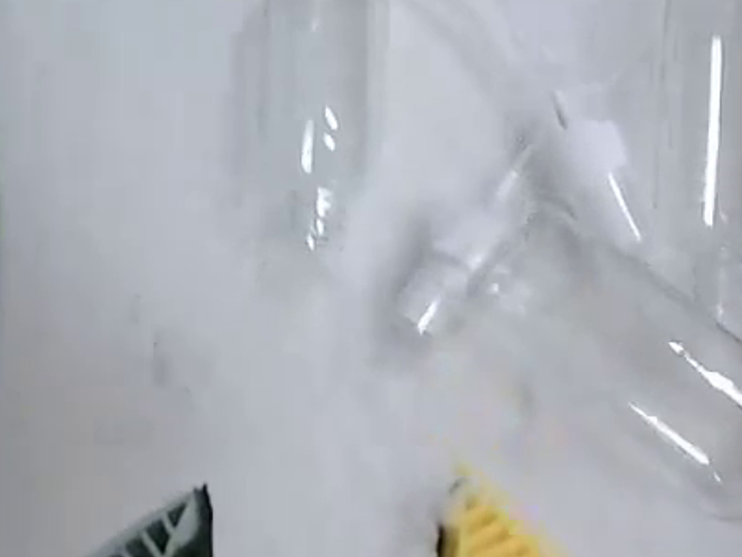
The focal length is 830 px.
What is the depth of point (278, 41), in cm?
31.8
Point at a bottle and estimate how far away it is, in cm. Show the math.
Pixel: (624, 354)
Edges: (614, 437), (693, 305)
Apparent size = sqrt((693 - 614)^2 + (437 - 305)^2) = 154 px
Physical size: about 4.5 cm
Distance from the camera = focal length * physical size / apparent size = 830 * 4.5 / 154 = 24.3 cm
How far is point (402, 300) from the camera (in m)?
0.278
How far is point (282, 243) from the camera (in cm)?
29.8
